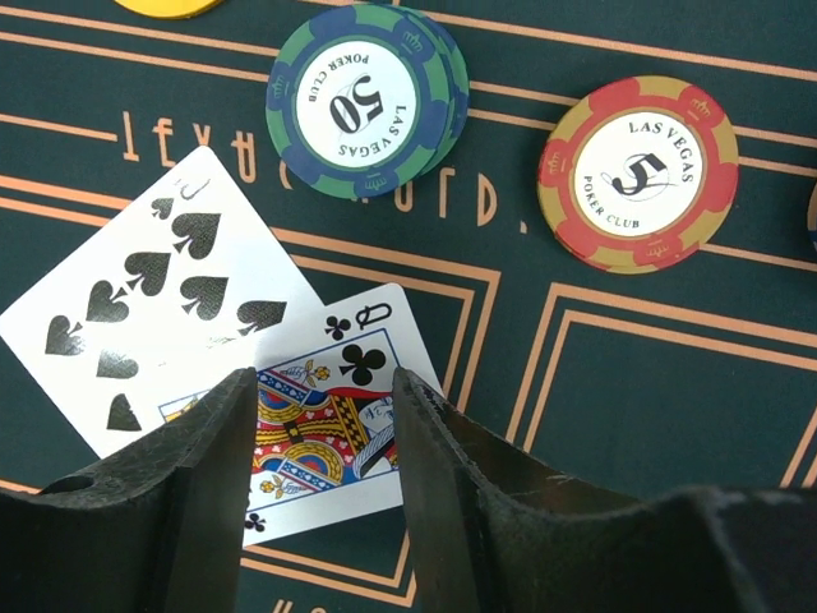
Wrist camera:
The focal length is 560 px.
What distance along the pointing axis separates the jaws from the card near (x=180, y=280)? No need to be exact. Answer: 30 mm forward.
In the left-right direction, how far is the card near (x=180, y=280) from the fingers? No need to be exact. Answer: 39 mm left.
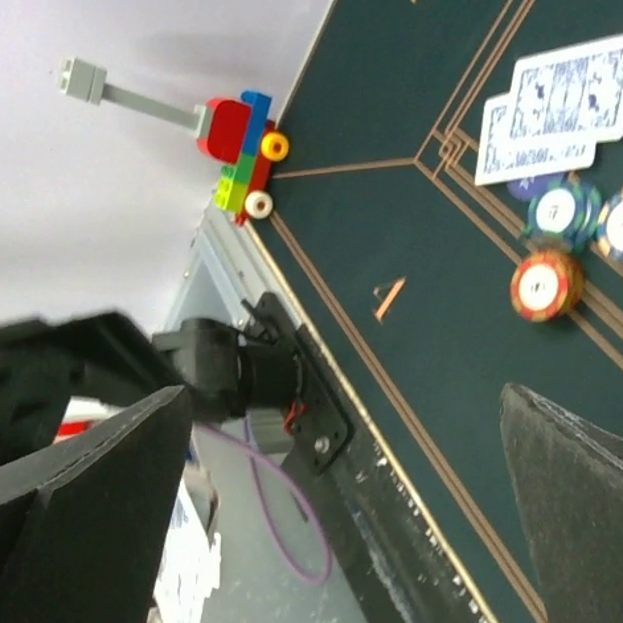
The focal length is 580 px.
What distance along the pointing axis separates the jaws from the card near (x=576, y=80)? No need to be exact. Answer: 283 mm forward.
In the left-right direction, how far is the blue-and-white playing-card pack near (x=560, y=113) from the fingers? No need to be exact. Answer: 142 mm right.
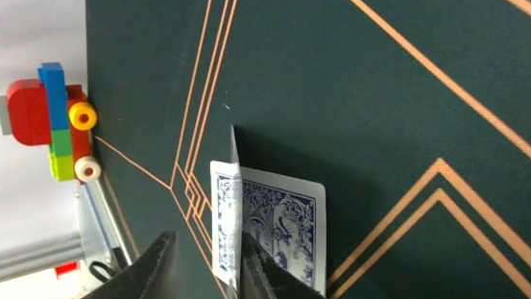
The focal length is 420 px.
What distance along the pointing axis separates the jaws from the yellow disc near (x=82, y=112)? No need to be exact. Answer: 271 mm forward.
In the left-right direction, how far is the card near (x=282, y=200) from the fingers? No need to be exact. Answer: 31 mm right.
